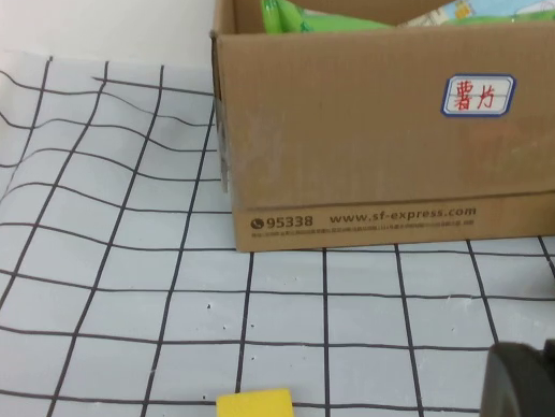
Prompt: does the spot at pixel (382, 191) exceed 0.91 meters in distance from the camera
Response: no

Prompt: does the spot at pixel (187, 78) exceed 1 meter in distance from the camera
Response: no

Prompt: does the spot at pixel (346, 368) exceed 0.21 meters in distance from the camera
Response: yes

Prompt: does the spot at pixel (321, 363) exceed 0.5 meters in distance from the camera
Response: no

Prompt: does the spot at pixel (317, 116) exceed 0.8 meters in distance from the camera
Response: no

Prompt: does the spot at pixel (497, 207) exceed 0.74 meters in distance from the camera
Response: no

